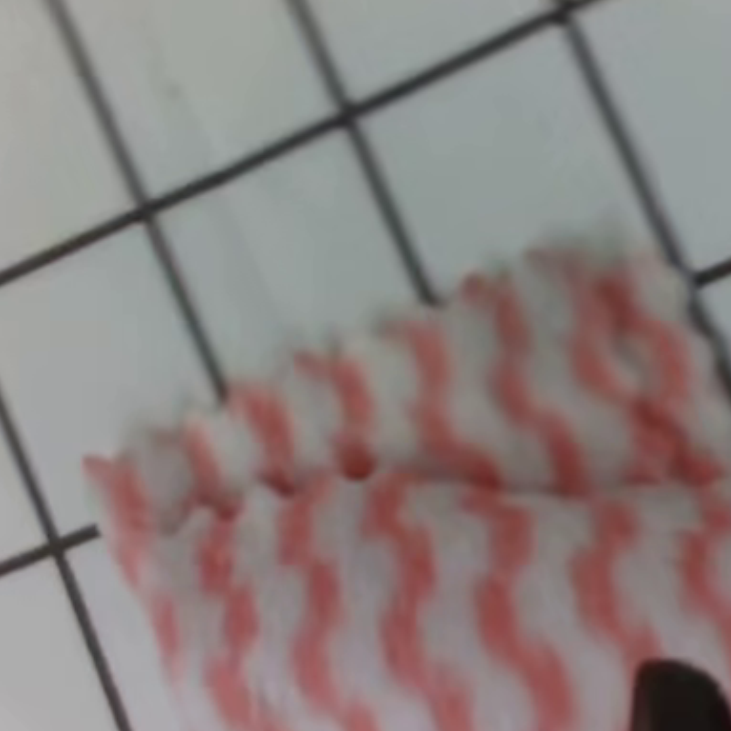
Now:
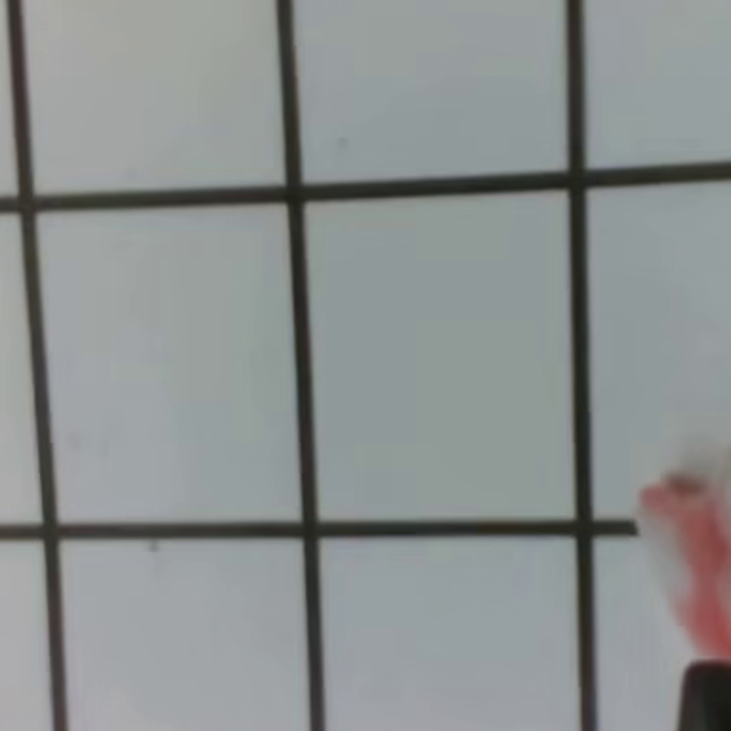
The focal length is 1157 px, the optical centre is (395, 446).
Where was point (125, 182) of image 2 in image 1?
out of view
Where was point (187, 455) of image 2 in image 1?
out of view
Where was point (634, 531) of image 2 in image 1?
[94, 534]
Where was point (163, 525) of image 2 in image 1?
out of view
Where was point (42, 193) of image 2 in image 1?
out of view
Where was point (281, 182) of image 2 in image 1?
out of view
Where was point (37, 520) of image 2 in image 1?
out of view
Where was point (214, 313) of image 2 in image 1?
out of view
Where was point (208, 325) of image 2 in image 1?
out of view
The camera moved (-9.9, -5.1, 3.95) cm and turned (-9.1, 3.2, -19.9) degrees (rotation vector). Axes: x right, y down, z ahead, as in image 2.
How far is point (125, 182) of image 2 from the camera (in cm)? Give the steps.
Match in image 1: out of view, so can't triangulate
Estimated depth ≈ 17.0 cm
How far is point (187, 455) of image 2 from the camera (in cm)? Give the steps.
Match in image 1: out of view, so can't triangulate
Estimated depth ≈ 17.2 cm
